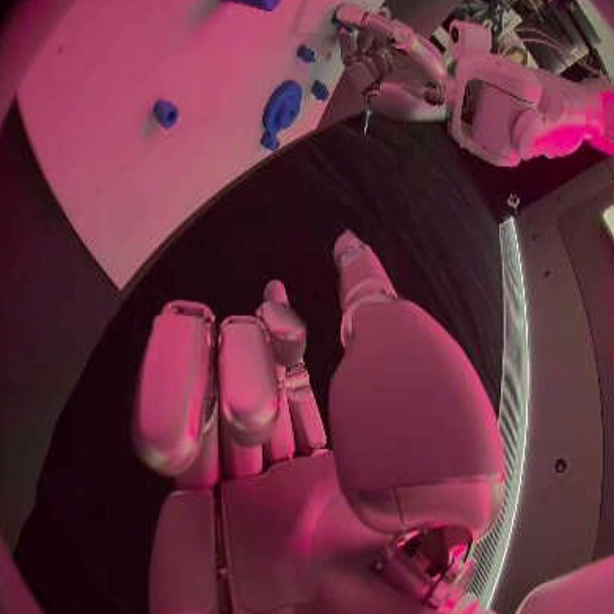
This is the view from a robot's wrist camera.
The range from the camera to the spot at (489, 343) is 1066 mm.
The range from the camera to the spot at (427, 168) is 1253 mm.
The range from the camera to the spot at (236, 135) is 212 mm.
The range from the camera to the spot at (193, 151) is 173 mm.
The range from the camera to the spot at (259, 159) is 296 mm.
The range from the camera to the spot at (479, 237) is 1386 mm.
